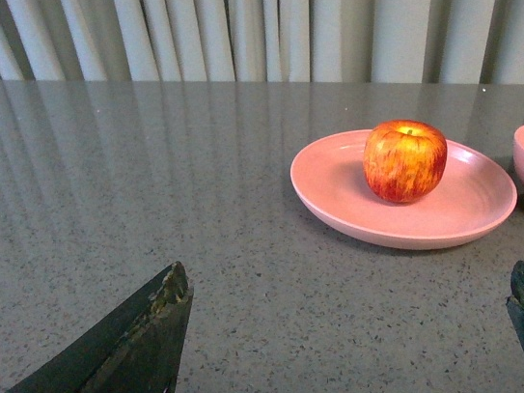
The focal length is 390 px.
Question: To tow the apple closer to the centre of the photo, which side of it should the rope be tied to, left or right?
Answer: left

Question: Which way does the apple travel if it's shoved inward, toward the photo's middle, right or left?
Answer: left

